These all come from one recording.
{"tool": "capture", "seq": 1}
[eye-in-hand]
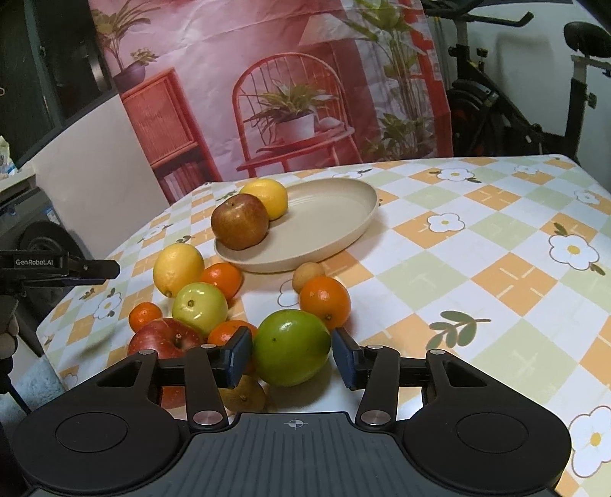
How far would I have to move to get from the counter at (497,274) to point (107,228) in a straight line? Around 148.9 cm.
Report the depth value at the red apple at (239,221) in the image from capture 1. Around 30.4 cm.
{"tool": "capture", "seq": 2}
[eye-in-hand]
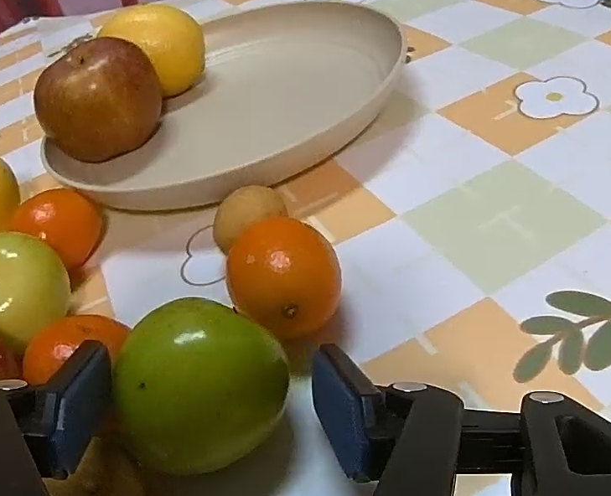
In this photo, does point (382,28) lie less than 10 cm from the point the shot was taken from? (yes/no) no
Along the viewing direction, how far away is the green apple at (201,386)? It's roughly 12.9 cm from the lens.
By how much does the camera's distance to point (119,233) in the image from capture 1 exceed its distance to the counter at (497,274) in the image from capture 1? Estimated 104.2 cm.
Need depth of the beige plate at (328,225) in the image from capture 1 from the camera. Somewhere near 32.0 cm.
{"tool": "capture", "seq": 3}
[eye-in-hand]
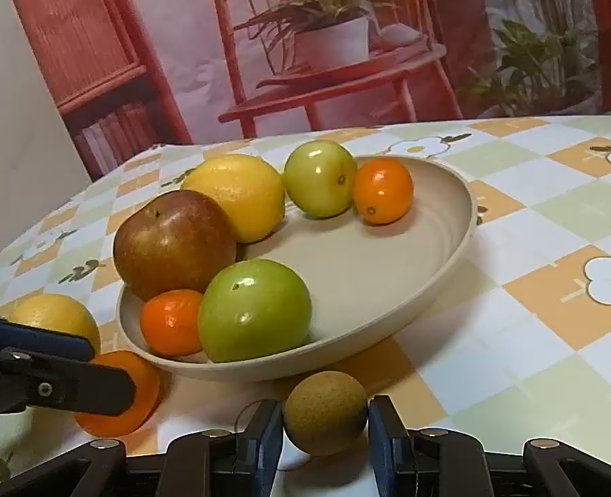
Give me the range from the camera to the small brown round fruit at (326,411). The depth is 13.9 cm.
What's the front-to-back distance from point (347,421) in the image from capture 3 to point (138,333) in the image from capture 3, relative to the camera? 10.5 cm farther.
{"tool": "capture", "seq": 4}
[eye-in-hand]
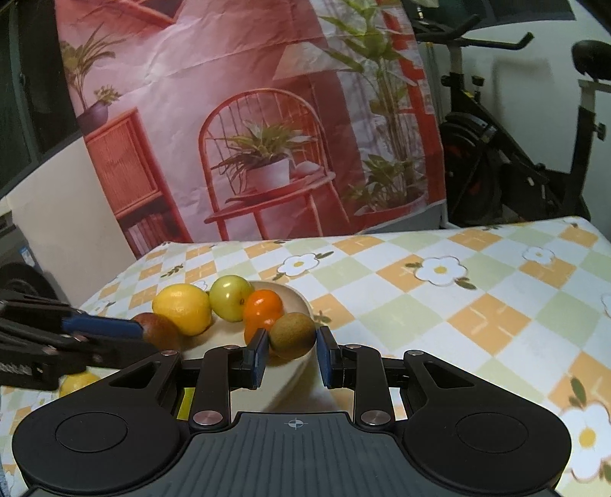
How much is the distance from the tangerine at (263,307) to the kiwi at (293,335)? Around 11.4 cm.
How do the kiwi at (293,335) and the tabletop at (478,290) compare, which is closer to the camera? Closer: the kiwi
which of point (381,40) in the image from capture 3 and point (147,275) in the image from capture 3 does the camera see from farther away Point (381,40) in the image from capture 3 is the farther one.
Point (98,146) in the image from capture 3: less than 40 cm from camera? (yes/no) no
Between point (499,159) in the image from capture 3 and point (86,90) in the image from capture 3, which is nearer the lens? Looks like point (499,159) in the image from capture 3.
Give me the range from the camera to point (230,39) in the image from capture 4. Approximately 66.4 cm.
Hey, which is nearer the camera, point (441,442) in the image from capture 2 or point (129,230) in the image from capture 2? The nearer one is point (441,442) in the image from capture 2.
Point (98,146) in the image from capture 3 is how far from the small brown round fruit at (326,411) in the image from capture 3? Just about 88.7 cm.
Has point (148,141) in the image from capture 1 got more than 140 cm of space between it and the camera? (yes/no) no
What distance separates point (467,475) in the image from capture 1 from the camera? Point (467,475) in the image from capture 1 sits about 3.3 cm away.
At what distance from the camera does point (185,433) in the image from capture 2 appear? Its depth is about 13.0 cm.
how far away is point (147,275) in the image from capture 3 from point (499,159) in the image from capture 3 Close to 24.5 cm.
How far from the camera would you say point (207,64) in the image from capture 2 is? I'd estimate 38.1 cm.
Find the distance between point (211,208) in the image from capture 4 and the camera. That's 88.1 cm.
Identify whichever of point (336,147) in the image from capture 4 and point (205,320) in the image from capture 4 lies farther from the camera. Point (336,147) in the image from capture 4 is the farther one.
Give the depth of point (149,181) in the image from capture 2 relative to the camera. 29.2 cm from the camera.
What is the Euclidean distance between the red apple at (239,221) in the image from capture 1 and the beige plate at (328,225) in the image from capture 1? approx 9.8 cm
